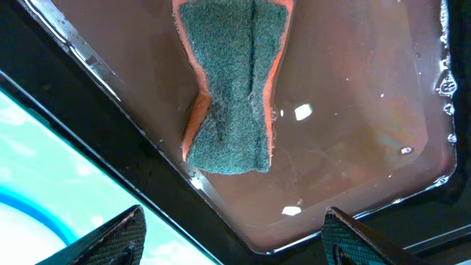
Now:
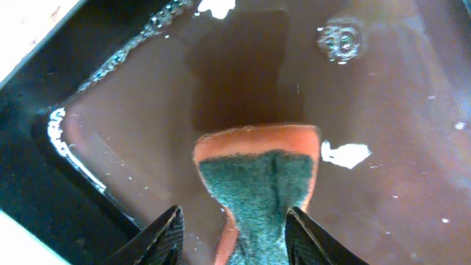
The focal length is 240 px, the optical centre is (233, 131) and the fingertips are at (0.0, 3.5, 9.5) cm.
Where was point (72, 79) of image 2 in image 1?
out of view
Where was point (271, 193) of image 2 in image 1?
[247, 40]
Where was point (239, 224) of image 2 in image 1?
[212, 87]
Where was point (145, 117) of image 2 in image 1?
out of view
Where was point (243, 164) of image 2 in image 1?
[224, 1]
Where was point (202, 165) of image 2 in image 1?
[182, 6]
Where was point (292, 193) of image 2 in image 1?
[265, 45]
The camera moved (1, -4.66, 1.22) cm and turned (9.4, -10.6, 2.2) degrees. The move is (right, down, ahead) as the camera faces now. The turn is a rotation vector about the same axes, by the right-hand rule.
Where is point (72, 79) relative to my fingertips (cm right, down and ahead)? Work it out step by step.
Same point in image 1: out of view, so can't triangulate
Depth: about 9.9 cm
Right of the camera = (x - centre x) * depth / focal length = (72 - 233) * 9.9 / 240 = -6.6 cm
Down from the camera = (y - centre y) * depth / focal length = (79 - 131) * 9.9 / 240 = -2.1 cm
Offset = (right, down, depth) - fingertips = (-6.6, -2.1, 9.9) - (0.0, 3.5, 9.5) = (-6.6, -5.6, 0.4) cm
Is that point where the fingertips would close? no
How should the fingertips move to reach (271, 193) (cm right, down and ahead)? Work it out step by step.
Same point in image 1: (247, 40)
Lens distortion: small
With the camera's turn undone = (247, 40) rotated by (-9.4, 10.6, -2.2) degrees = (288, 80)
Disparity in y = 80 - 193 = -113 px
Pixels from centre = 80 - 131 = -51 px
Depth = (focal length * move down - pixels from centre * move ahead) / disparity = (240 * (-4.66) - (-51) * 1.22) / (-113) = (-1118.4 - (-62.22)) / (-113) = -1056.18 / (-113) = 9.3 cm
Right of the camera = (x - centre x) * depth / focal length = (271 - 233) * 9.3 / 240 = 1.5 cm
Down from the camera = (y - centre y) * depth / focal length = (193 - 131) * 9.3 / 240 = 2.4 cm
Offset = (right, down, depth) - fingertips = (1.5, 2.4, 9.3) - (0.0, 3.5, 9.5) = (1.5, -1.1, -0.2) cm
Is that point where the fingertips would close? maybe
